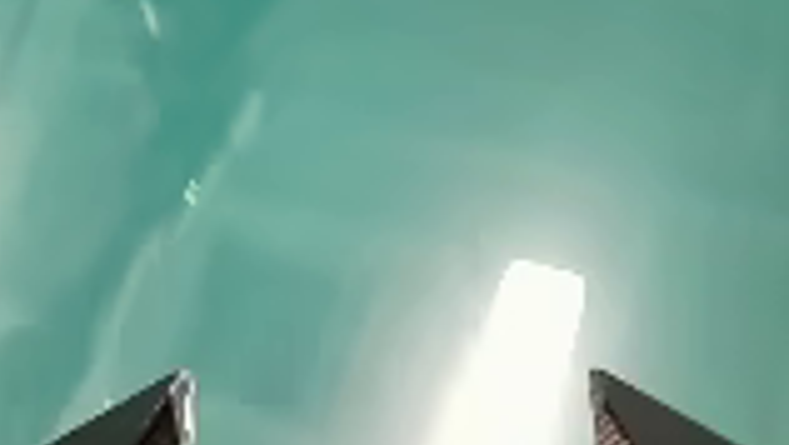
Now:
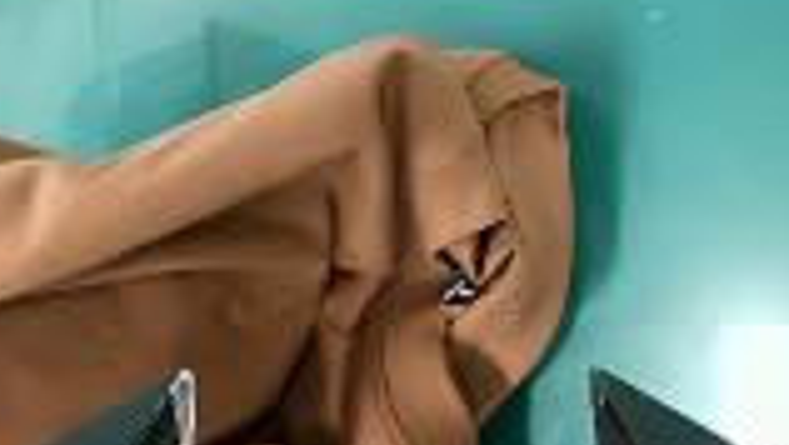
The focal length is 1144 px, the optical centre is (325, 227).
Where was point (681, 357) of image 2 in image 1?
out of view
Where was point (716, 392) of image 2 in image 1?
out of view
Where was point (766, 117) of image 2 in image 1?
out of view
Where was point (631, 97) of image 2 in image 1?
out of view
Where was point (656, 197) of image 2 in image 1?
out of view
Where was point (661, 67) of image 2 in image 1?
out of view
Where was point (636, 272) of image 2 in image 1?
out of view
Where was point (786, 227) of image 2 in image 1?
out of view
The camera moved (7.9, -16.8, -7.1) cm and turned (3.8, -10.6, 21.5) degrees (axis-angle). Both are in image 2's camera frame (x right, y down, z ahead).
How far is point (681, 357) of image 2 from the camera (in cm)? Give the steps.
In image 1: out of view, so can't triangulate
Depth: about 33.4 cm
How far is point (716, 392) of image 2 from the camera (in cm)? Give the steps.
In image 1: out of view, so can't triangulate
Depth: about 32.6 cm
